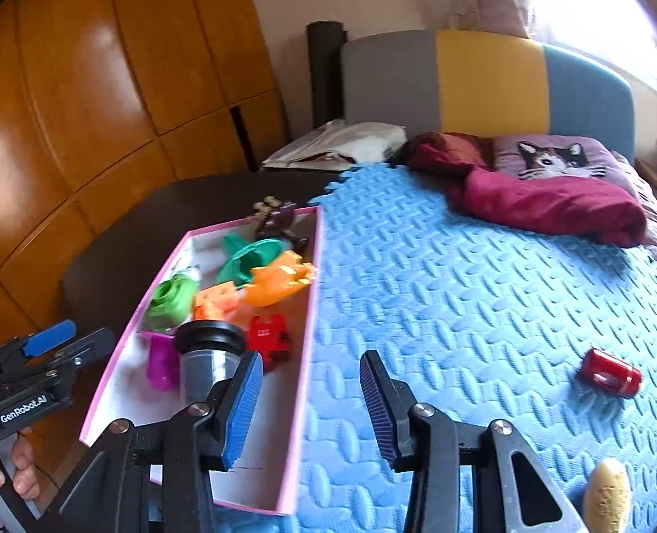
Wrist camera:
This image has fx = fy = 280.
- If you stretched a string from the blue foam mat @ (473, 306) straight to the spot at (345, 310), how long would it be? Round it. Say it as you would aloud.
- Eleven centimetres
- The blue foam mat @ (473, 306) is how far from the camera? Round it. Say it as you would aloud.
- Twenty-one centimetres
- Find the depth of the spot at (407, 300). Round it. Say it as you would aloud.
- Twenty-three centimetres
- How far is the spot at (256, 98) from where the picture was taken? Round it. Say it as you would aloud.
- One hundred fifteen centimetres
- Depth of the spot at (345, 310) from the viewer? Round it. Say it as you would aloud.
- Twenty-three centimetres
